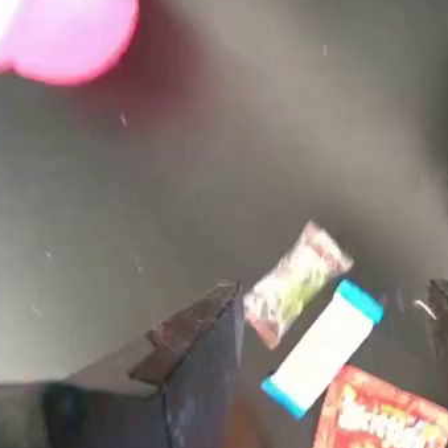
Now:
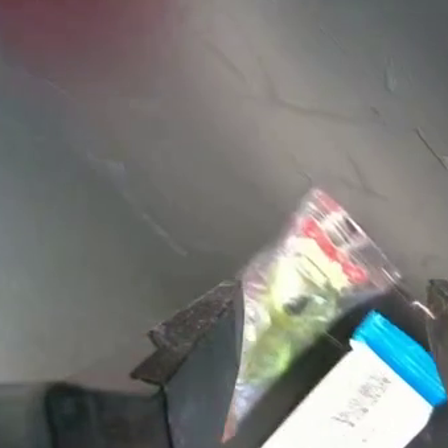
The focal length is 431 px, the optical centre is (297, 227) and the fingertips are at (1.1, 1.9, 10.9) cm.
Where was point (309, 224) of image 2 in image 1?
[308, 239]
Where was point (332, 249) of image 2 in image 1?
[319, 251]
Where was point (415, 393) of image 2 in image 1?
[365, 317]
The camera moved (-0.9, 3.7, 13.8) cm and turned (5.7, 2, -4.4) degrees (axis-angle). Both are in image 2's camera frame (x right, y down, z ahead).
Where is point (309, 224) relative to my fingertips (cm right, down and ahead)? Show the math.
Same point in image 1: (308, 239)
Lens distortion: small
Without the rotation = (308, 239) rotated by (-5.7, -2, 4.4) degrees = (290, 282)
Shift in y = 282 − 224 = 58 px
Pixels from centre = 282 − 227 = 55 px
Depth = (focal length × move down − pixels from centre × move ahead) / shift = (431 × 3.7 − 55 × 13.8) / 58 = (1594.7 − 759) / 58 = 835.7 / 58 = 14.4 cm
Right of the camera = (x − centre x) × depth / focal length = (309 − 297) × 14.4 / 431 = 0.4 cm
Down from the camera = (y − centre y) × depth / focal length = (224 − 227) × 14.4 / 431 = -0.1 cm
Offset = (right, down, depth) − fingertips = (0.4, -0.1, 14.4) − (1.1, 1.9, 10.9) = (-0.7, -2.0, 3.5) cm
Would closing now pinch that exact spot? no
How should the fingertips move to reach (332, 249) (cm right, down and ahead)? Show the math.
Same point in image 1: (319, 251)
Lens distortion: small
Without the rotation = (319, 251) rotated by (-5.7, -2, 4.4) degrees = (301, 295)
Shift in y = 295 − 249 = 46 px
Pixels from centre = 295 − 227 = 68 px
Depth = (focal length × move down − pixels from centre × move ahead) / shift = (431 × 3.7 − 68 × 13.8) / 46 = (1594.7 − 938.4) / 46 = 656.3 / 46 = 14.3 cm
Right of the camera = (x − centre x) × depth / focal length = (332 − 297) × 14.3 / 431 = 1.2 cm
Down from the camera = (y − centre y) × depth / focal length = (249 − 227) × 14.3 / 431 = 0.7 cm
Offset = (right, down, depth) − fingertips = (1.2, 0.7, 14.3) − (1.1, 1.9, 10.9) = (0.1, -1.2, 3.4) cm
Would closing now pinch that exact spot? no
